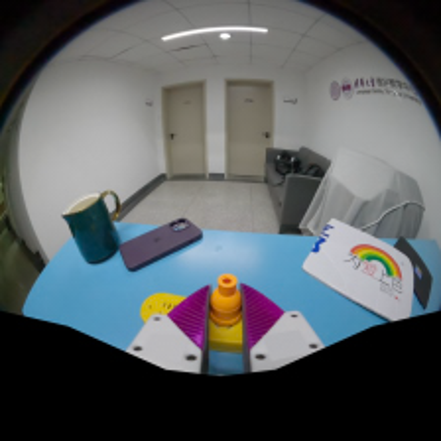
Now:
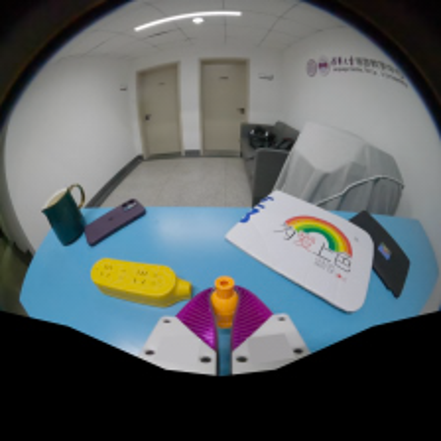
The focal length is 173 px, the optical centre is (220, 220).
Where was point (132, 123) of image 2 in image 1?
[157, 140]
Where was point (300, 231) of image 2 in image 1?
[364, 259]
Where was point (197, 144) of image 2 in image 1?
[222, 167]
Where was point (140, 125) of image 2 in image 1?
[165, 143]
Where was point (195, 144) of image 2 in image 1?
[220, 167]
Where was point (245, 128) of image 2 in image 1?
[270, 154]
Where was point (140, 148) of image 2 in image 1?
[164, 167]
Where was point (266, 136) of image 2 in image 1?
[292, 162]
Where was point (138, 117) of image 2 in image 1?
[163, 134]
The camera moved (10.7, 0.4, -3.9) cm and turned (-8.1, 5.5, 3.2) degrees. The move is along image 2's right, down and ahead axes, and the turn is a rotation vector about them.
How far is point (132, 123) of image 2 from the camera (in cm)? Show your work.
Match in image 1: (157, 140)
Lens distortion: too large to triangulate
Depth ≈ 275.7 cm
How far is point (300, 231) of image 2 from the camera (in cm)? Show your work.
Match in image 1: (364, 259)
Lens distortion: too large to triangulate
Depth ≈ 31.9 cm
